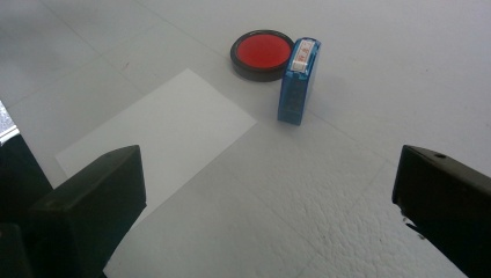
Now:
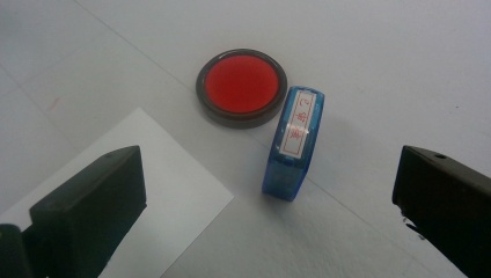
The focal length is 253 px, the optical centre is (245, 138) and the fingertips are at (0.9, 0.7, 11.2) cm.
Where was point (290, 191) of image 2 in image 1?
[297, 113]
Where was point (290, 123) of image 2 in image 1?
[297, 53]
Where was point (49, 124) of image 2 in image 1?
[122, 78]
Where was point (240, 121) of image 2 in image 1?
[262, 73]
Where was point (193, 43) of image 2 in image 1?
[227, 28]
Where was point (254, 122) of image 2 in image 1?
[272, 75]
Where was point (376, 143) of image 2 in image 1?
[364, 92]
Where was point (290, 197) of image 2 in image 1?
[297, 119]
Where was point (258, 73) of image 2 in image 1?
[275, 44]
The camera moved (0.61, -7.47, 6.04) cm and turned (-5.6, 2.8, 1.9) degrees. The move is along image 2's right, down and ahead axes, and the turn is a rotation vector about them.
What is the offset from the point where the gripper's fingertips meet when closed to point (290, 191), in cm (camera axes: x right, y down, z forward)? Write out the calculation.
Same point in image 1: (297, 113)
Lens distortion: small
Without the rotation = (297, 113) rotated by (5.6, -2.8, -1.9) degrees = (284, 87)
Disparity in y = 87 − 191 = -104 px
Pixels from centre = 87 − 138 = -51 px
Depth = (focal length × move down − pixels from centre × move ahead) ÷ disparity = (253 × (-7.47) − (-51) × 6.04) ÷ (-104) = (-1889.91 − (-308.04)) ÷ (-104) = -1581.87 ÷ (-104) = 15.2 cm
Right of the camera = (x − centre x) × depth ÷ focal length = (290 − 245) × 15.2 ÷ 253 = 2.7 cm
Down from the camera = (y − centre y) × depth ÷ focal length = (191 − 138) × 15.2 ÷ 253 = 3.2 cm
Offset = (right, down, depth) − fingertips = (2.7, 3.2, 15.2) − (0.9, 0.7, 11.2) = (1.8, 2.5, 4.0) cm
Between the fingers? no
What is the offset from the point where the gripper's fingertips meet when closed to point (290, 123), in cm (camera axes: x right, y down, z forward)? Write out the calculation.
Same point in image 1: (297, 53)
Lens distortion: small
Without the rotation = (297, 53) rotated by (5.6, -2.8, -1.9) degrees = (283, 24)
Disparity in y = 24 − 123 = -99 px
Pixels from centre = 24 − 138 = -114 px
Depth = (focal length × move down − pixels from centre × move ahead) ÷ disparity = (253 × (-7.47) − (-114) × 6.04) ÷ (-99) = (-1889.91 − (-688.56)) ÷ (-99) = -1201.35 ÷ (-99) = 12.1 cm
Right of the camera = (x − centre x) × depth ÷ focal length = (290 − 245) × 12.1 ÷ 253 = 2.2 cm
Down from the camera = (y − centre y) × depth ÷ focal length = (123 − 138) × 12.1 ÷ 253 = -0.7 cm
Offset = (right, down, depth) − fingertips = (2.2, -0.7, 12.1) − (0.9, 0.7, 11.2) = (1.3, -1.4, 0.9) cm
Between the fingers? maybe
